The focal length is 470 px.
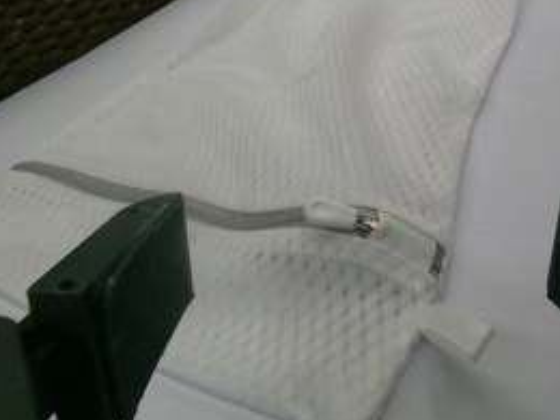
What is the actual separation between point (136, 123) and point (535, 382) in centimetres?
28.6

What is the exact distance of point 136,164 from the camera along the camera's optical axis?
0.28 meters

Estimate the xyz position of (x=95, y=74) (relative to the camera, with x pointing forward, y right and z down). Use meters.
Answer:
(0.432, -0.159, -0.119)

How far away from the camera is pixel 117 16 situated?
0.51 metres

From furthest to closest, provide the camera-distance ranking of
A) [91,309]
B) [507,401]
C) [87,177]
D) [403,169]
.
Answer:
[87,177] > [403,169] > [507,401] > [91,309]

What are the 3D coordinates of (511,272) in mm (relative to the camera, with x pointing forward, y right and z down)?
(156, 81, 22)

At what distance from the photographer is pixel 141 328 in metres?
0.08

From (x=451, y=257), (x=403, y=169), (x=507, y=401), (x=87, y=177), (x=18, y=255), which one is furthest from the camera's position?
(x=87, y=177)

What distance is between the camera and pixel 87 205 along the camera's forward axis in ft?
0.87

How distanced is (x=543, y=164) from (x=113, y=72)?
1.180 ft

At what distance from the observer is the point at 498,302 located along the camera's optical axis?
5.84 inches

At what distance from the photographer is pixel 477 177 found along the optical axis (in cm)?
19.7

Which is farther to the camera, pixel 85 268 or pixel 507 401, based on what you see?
pixel 507 401

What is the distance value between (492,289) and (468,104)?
0.12 meters

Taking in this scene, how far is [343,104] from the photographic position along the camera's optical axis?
276 mm

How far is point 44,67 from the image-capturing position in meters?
0.46

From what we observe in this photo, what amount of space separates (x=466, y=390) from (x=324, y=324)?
0.165 feet

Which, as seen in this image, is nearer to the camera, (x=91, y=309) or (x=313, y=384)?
(x=91, y=309)

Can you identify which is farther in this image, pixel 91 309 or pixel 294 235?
pixel 294 235

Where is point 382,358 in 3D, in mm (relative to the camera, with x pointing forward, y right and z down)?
(143, 32, 46)

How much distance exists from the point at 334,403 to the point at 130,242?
8.6 centimetres

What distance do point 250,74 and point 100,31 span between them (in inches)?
9.08

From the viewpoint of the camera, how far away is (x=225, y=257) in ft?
0.67
